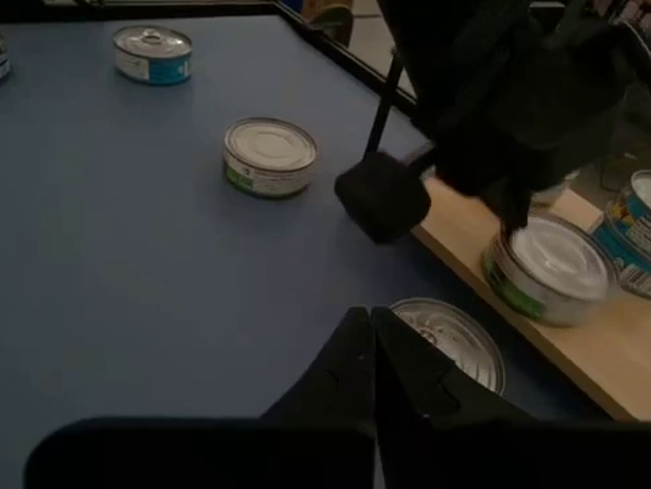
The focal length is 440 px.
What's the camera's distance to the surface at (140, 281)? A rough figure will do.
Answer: That's 30 cm.
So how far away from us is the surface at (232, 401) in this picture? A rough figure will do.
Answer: I'd estimate 26 cm.
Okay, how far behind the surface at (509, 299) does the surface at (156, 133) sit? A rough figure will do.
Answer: 13 cm farther.
